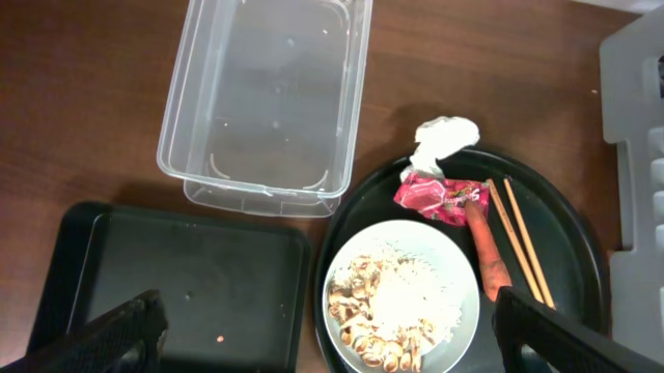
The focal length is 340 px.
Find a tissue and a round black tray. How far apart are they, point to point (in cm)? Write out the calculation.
Tissue: pixel (444, 140), depth: about 41.2 cm
Round black tray: pixel (570, 244), depth: about 43.9 cm
Offset across the image: about 22.0 cm
Depth offset = 43.9 - 41.2 = 2.7 cm
Total distance = sqrt(offset across the image^2 + depth offset^2) = sqrt(22.0^2 + 2.7^2) = 22.2 cm
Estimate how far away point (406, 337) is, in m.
0.39
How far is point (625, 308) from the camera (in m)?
0.42
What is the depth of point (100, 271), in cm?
38.5
